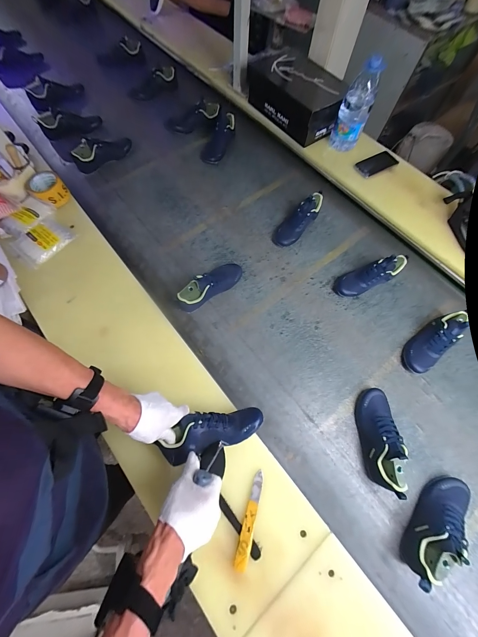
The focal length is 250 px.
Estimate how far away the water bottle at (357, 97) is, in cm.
88.1
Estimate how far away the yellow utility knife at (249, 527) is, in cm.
50.7
